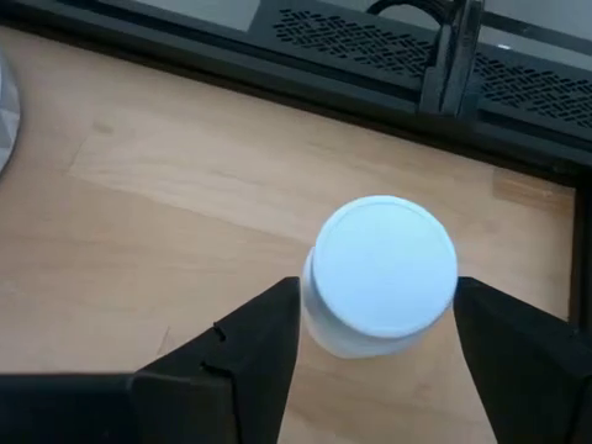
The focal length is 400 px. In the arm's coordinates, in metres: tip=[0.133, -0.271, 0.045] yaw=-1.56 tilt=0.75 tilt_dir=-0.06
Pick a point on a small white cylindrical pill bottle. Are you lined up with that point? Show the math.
Small white cylindrical pill bottle: pixel (386, 267)
Where the gripper would land if lowered vertically: (375, 291)
Offset right in the picture ≈ 0.000 m
Offset up in the picture ≈ 0.002 m
Picture right, in the arm's axes = (cos(yaw), sin(yaw)) = (cos(-1.56), sin(-1.56)) = (0.011, -1.000)
Picture up, in the arm's axes = (-sin(yaw), cos(yaw)) = (1.000, 0.011)
Move = offset right · picture right + offset up · picture up = 0.000 · (0.011, -1.000) + 0.002 · (1.000, 0.011) = (0.002, 0.000) m
Goal = tip + move = (0.133, -0.271) + (0.002, 0.000) = (0.135, -0.271) m
Distance to move = √(0.002² + 0.000²) = 0.002 m
Lined up (within 0.02 m)? 0.002 < 0.02, so yes
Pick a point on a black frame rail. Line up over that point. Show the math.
Black frame rail: pixel (435, 130)
Where the gripper would land if lowered vertically: (375, 291)
Offset right in the picture ≈ 0.036 m
Offset up in the picture ≈ 0.083 m
Picture right, in the arm's axes = (cos(yaw), sin(yaw)) = (cos(-1.56), sin(-1.56)) = (0.011, -1.000)
Picture up, in the arm's axes = (-sin(yaw), cos(yaw)) = (1.000, 0.011)
Move = offset right · picture right + offset up · picture up = 0.036 · (0.011, -1.000) + 0.083 · (1.000, 0.011) = (0.083, -0.035) m
Goal = tip + move = (0.133, -0.271) + (0.083, -0.035) = (0.216, -0.306) m
Distance to move = √(0.083² + (-0.035)²) = 0.090 m
Lined up before the move (within 0.02 m)? 0.090 ≥ 0.02, so no
